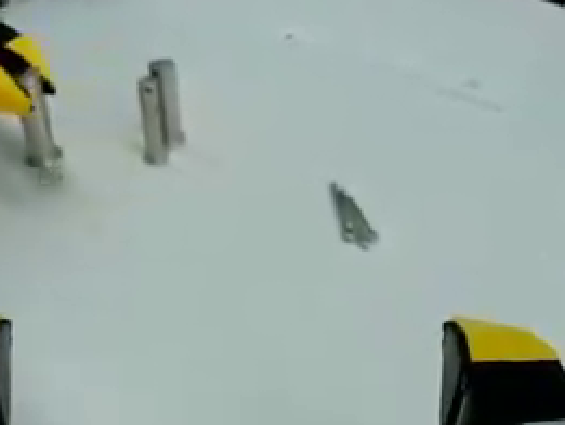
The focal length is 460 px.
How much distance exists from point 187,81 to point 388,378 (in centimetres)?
32.5

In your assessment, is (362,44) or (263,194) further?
(362,44)

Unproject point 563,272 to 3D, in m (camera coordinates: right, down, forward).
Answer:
(0.179, 0.046, 0.252)

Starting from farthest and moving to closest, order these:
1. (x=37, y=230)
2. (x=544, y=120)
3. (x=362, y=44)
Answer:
(x=362, y=44) → (x=544, y=120) → (x=37, y=230)

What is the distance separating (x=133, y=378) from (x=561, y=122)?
0.43 meters

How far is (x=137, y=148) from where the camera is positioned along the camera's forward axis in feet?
1.07

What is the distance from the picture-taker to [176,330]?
0.706ft

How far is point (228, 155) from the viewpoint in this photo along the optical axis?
1.077 ft

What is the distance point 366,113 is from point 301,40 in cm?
18.0

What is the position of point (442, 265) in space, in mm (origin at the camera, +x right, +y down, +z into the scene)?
(94, 33, 258)

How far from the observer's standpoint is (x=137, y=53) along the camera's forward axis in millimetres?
461

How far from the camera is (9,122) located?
344 mm

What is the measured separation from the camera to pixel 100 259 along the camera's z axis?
0.799ft

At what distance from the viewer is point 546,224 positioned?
28.5 cm

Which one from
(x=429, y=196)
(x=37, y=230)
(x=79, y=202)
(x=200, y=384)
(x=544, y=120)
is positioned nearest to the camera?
(x=200, y=384)

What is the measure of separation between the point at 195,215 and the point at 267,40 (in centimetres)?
30.4

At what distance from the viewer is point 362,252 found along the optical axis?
26.4cm

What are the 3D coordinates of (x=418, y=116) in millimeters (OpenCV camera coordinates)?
(121, -80, 386)

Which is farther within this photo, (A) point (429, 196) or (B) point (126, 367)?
(A) point (429, 196)

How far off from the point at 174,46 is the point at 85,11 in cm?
21.9

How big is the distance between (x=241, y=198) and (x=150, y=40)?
0.30 metres

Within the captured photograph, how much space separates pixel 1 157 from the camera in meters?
0.30
